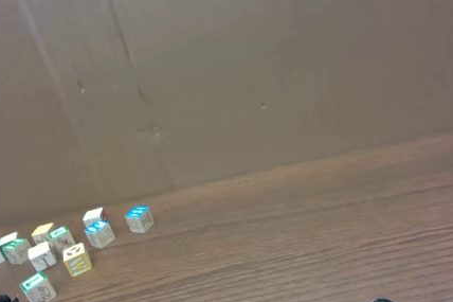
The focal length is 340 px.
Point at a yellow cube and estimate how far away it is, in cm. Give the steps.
Pixel: (75, 258)
Opposite edges: (71, 247), (82, 272)
Size in the image = sqrt((82 - 71)**2 + (272 - 247)**2) = 27 px
True size ~ 3.9 cm
Distance = focal length * true size / size in the image = 340 * 3.9 / 27 = 49.1 cm
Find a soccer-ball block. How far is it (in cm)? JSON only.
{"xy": [36, 286], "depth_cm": 43.3}
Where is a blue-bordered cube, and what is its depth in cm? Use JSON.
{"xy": [100, 232], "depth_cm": 52.5}
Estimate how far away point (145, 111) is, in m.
0.600
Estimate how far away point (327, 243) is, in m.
0.397
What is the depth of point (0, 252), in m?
0.577
